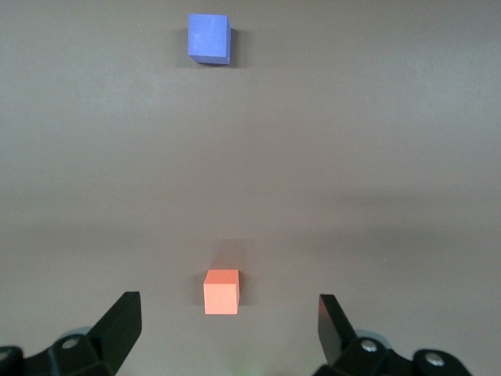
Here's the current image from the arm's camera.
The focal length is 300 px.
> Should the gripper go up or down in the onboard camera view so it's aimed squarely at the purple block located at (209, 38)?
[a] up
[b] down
[a]
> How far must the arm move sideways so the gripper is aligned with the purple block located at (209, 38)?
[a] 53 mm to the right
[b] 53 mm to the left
[b]
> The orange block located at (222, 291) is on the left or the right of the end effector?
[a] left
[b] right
[a]
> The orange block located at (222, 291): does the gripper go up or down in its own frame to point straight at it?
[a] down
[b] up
[a]
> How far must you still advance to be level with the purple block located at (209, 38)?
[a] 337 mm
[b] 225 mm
[a]
